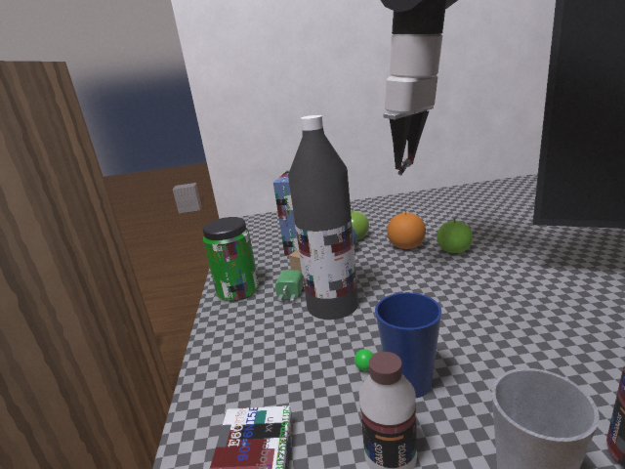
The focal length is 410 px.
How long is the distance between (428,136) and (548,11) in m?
0.415

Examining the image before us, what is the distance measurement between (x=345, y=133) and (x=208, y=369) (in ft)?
2.417

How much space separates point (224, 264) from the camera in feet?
2.315

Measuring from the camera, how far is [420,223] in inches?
32.32

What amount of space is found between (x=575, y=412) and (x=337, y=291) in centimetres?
34.9

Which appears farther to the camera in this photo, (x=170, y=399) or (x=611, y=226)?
(x=170, y=399)

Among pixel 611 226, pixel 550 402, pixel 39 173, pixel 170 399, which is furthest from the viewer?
pixel 170 399

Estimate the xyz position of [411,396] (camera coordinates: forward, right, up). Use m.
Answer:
(0.380, 0.092, -0.150)

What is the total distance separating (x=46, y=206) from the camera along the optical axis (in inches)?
32.33

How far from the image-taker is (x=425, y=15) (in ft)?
1.697

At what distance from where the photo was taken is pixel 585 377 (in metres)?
0.488

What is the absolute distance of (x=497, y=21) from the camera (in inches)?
40.65

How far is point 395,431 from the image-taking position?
376 millimetres

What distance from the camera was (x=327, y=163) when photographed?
568 millimetres

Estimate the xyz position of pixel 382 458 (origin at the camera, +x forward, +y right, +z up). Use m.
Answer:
(0.394, 0.067, -0.216)

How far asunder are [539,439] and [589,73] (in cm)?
48.9

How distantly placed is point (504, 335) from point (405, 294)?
0.183 meters

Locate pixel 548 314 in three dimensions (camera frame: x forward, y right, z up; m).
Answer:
(0.605, 0.349, -0.118)

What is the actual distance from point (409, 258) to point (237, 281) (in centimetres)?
34.0

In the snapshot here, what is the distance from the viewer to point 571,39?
1.786 feet

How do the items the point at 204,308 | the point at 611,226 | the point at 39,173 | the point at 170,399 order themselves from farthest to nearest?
1. the point at 170,399
2. the point at 39,173
3. the point at 204,308
4. the point at 611,226

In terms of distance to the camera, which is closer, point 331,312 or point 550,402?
point 550,402
